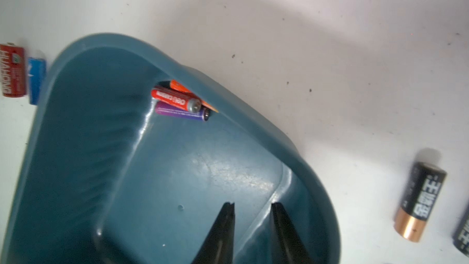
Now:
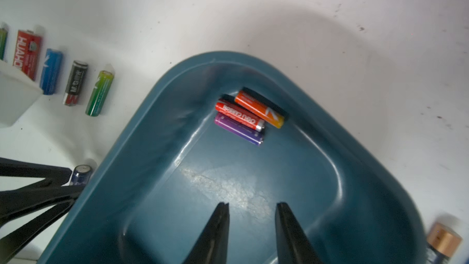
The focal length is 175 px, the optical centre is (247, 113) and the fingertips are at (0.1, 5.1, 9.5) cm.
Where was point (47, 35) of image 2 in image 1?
[27, 44]
